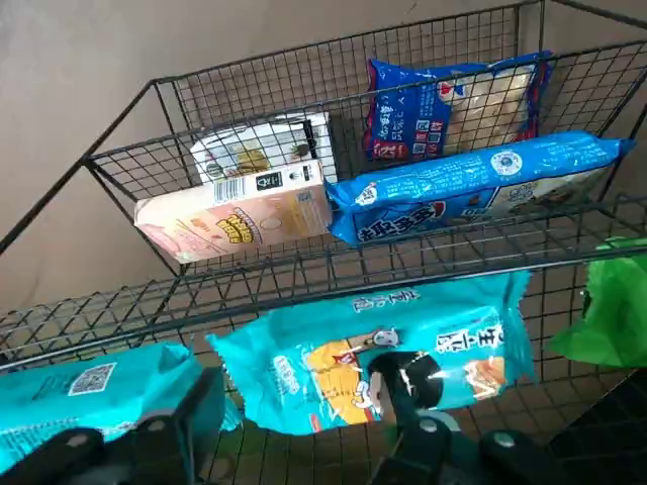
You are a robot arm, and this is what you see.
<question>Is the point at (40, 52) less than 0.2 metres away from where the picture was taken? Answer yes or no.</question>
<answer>No.</answer>
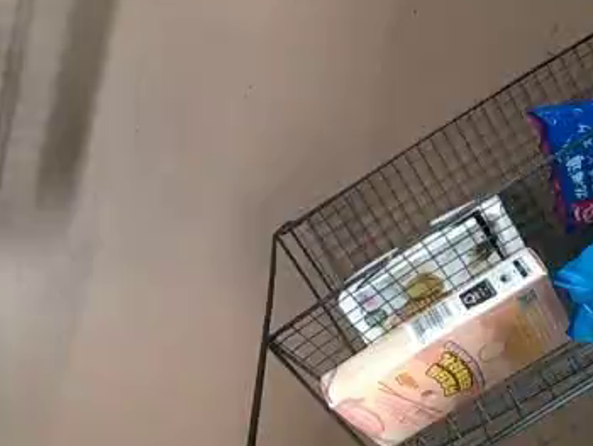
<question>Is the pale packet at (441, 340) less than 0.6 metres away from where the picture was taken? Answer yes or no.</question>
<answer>Yes.</answer>
